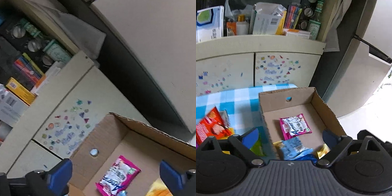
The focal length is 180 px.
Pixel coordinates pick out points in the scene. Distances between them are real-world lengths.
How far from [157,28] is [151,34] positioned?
0.027 m

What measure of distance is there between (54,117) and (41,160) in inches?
5.05

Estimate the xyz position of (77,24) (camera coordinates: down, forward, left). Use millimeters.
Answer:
(-217, 505, 64)

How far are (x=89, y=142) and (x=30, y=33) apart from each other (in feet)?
1.173

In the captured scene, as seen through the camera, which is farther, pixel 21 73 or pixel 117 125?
pixel 21 73

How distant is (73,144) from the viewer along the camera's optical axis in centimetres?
50.4

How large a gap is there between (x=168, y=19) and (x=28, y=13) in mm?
387

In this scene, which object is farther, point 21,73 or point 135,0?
point 21,73

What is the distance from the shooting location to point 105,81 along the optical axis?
1.686 feet

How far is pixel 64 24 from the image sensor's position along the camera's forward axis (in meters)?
0.471

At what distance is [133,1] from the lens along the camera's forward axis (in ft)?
1.297

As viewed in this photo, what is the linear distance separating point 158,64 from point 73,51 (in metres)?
0.230

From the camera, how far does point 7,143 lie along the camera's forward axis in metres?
0.432

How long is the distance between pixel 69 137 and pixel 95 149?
132 mm

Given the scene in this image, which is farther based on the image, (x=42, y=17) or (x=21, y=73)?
(x=21, y=73)

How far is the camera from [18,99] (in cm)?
43.1

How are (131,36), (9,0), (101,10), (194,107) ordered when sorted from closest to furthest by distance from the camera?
(101,10) → (131,36) → (9,0) → (194,107)

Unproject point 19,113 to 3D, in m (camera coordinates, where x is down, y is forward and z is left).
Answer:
(0.036, 0.444, 0.206)

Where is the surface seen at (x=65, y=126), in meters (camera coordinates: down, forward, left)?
(0.077, 0.488, 0.090)

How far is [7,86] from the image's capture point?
1.445 ft

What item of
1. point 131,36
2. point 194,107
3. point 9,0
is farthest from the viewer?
point 194,107

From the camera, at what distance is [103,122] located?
39.0 cm

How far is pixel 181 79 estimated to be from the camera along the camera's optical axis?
494 mm
